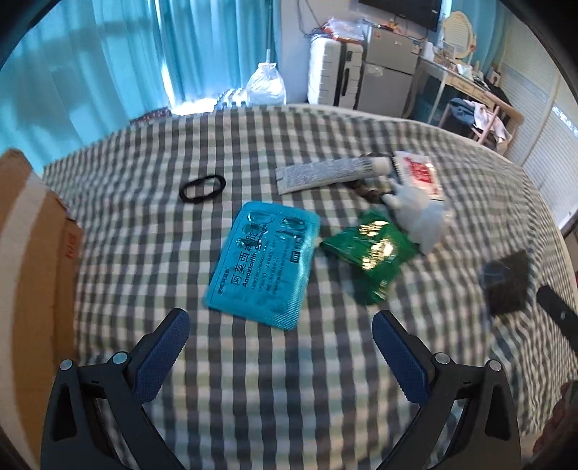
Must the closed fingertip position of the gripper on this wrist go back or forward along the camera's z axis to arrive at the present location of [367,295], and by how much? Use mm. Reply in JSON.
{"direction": "forward", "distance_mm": 21}

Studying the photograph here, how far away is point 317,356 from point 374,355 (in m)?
0.042

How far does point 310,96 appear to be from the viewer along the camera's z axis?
1.395m

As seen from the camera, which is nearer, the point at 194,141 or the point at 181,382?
the point at 181,382

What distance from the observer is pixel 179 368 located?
127mm

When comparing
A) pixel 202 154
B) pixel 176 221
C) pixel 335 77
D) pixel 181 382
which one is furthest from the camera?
pixel 335 77

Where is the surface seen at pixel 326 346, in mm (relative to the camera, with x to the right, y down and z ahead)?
(31, 69, 141)

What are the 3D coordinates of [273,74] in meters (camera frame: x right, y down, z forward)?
(-0.047, -1.002, 1.001)

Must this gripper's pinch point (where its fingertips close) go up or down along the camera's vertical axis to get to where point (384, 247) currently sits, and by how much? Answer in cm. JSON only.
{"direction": "up", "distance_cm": 3.5}

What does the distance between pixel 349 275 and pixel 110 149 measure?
0.330m

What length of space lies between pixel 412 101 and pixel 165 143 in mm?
2065

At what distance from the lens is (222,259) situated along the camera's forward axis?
0.534 ft

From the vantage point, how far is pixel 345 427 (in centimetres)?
10.7

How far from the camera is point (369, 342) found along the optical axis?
139 mm

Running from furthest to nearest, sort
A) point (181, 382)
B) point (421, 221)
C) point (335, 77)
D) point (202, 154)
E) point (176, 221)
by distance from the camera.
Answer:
1. point (335, 77)
2. point (202, 154)
3. point (176, 221)
4. point (421, 221)
5. point (181, 382)

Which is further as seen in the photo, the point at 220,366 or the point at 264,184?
the point at 264,184

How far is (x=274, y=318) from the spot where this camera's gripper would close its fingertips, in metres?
0.021

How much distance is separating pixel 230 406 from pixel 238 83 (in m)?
1.982

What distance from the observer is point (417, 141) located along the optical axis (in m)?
0.224

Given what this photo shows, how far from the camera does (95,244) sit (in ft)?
0.565

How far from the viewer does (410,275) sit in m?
0.158

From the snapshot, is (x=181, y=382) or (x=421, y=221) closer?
(x=181, y=382)

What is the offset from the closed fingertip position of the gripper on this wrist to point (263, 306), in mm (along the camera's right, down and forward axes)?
(-12, 6, 18)

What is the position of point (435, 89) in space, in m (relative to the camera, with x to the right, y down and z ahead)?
(1.181, -1.211, 1.056)

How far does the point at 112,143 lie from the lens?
0.214 meters

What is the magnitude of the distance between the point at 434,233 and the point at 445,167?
130 millimetres

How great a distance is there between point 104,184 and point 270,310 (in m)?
0.249
